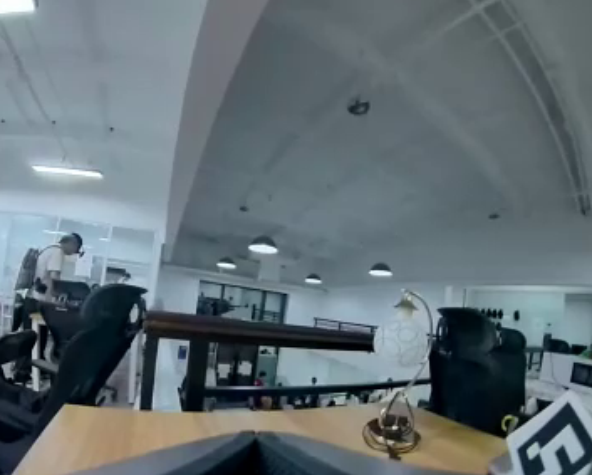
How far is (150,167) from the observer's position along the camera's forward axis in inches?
177.88

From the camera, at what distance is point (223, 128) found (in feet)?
11.155

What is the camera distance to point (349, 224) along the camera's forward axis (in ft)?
18.791

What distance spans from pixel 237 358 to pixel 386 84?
7.598 m

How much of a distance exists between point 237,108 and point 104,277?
3705mm

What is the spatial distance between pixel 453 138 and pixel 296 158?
2175mm

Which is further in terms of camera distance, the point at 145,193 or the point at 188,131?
the point at 145,193

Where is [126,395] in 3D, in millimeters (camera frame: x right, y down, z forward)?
(-1596, 1419, 1731)

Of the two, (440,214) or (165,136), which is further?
(440,214)

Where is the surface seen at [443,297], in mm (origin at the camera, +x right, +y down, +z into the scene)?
(3521, 1257, 5580)

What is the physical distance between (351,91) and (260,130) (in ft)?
4.169

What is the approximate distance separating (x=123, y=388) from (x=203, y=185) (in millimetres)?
3758

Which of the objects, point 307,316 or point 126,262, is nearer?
point 126,262

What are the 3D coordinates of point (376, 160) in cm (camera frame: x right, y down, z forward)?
(118.2, -115.9, 382.6)

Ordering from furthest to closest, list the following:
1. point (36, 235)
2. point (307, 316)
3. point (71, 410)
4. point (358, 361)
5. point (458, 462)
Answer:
point (307, 316), point (358, 361), point (36, 235), point (458, 462), point (71, 410)

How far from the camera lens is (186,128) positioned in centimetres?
159.6

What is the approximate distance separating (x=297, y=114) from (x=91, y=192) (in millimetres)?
4002

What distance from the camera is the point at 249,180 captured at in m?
4.554

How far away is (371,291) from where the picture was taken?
638.8cm

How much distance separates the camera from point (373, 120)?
310.7 cm

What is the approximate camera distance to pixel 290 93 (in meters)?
2.876

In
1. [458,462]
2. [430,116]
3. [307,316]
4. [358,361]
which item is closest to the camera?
[458,462]

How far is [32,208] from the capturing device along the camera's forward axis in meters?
3.464
